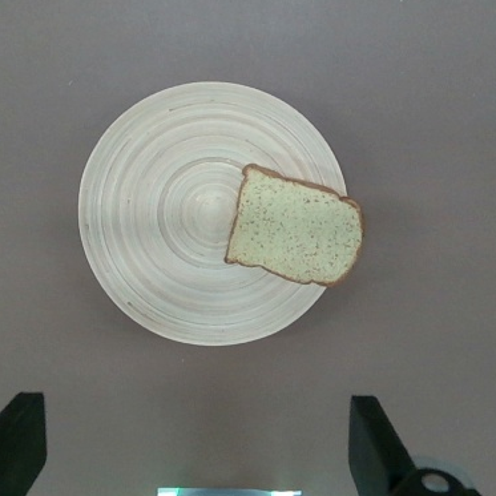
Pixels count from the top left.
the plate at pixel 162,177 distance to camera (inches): 22.9
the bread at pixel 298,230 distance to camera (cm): 55.8
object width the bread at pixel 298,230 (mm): 138
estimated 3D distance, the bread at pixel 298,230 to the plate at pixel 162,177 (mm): 163
